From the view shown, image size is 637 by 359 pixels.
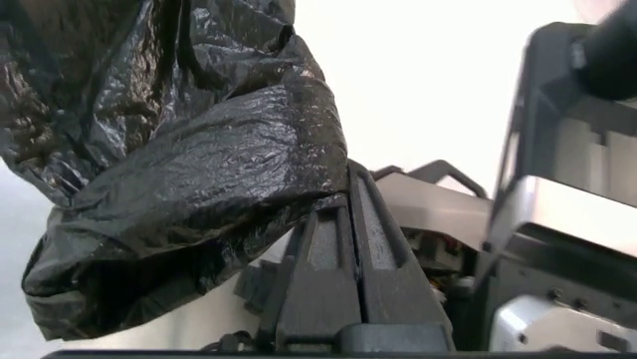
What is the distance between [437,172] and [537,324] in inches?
11.42

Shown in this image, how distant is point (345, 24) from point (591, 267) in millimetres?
639

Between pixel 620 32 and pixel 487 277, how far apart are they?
0.814ft

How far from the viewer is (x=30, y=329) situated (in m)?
0.44

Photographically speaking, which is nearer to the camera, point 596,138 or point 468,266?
point 596,138

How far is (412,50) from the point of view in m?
0.82

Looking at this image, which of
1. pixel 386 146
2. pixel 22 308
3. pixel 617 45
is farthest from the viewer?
pixel 386 146

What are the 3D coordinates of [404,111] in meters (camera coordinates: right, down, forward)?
(0.216, -0.168, 0.786)

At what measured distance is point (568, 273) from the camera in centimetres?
29.9

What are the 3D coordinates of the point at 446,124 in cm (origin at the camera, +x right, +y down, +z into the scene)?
(34.4, -14.9, 85.1)

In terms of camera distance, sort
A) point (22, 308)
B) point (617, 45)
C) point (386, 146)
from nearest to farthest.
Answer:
point (617, 45), point (22, 308), point (386, 146)

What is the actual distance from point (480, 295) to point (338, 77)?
53.2 centimetres

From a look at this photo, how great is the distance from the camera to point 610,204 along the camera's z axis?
28.7 cm

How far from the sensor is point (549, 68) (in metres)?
0.33

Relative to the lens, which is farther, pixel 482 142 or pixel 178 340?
pixel 482 142

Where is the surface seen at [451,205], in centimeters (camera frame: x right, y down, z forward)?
(20.9, 3.8, 49.9)

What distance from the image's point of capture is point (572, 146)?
11.84 inches

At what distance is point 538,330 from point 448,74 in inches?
29.80

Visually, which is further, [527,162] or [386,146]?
[386,146]

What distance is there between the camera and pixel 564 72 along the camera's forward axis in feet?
1.06

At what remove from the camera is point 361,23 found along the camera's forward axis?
752 millimetres

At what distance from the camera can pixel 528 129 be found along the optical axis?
0.31 meters

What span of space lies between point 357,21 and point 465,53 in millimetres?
363
